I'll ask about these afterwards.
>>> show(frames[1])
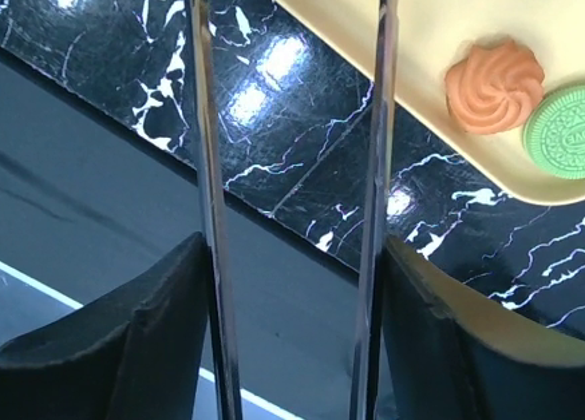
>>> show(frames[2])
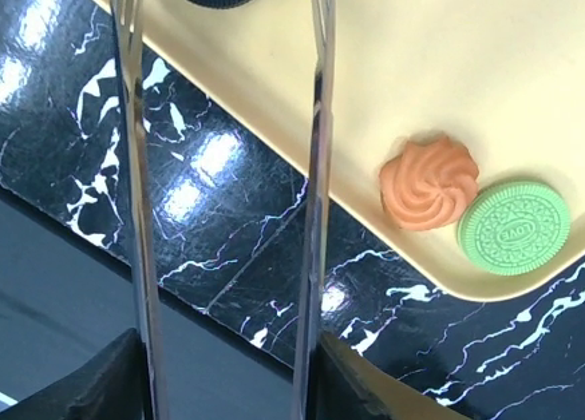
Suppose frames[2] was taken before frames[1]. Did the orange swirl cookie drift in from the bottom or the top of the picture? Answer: the bottom
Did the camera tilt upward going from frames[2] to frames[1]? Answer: no
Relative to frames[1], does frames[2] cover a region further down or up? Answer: up
